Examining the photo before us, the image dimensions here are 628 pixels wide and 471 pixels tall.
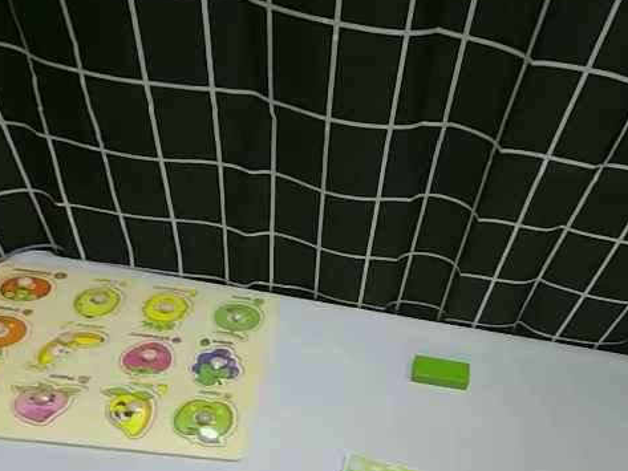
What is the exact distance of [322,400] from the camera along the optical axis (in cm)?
60.4

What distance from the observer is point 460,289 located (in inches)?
27.02

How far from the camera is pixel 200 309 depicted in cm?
69.5

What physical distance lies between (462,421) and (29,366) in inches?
16.31

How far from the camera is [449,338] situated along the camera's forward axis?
684 mm

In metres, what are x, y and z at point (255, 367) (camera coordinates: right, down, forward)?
(-0.059, 0.145, 0.632)

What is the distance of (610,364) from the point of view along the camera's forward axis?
2.196 ft

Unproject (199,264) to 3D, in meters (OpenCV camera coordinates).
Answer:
(-0.125, 0.038, 0.733)

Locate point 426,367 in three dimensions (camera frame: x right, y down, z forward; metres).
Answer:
(0.114, 0.149, 0.630)

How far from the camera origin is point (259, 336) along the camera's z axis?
668 mm

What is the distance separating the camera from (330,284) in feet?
2.335

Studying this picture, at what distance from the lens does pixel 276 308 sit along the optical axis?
27.76 inches

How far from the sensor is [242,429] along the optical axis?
576 millimetres

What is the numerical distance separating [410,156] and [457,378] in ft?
0.822
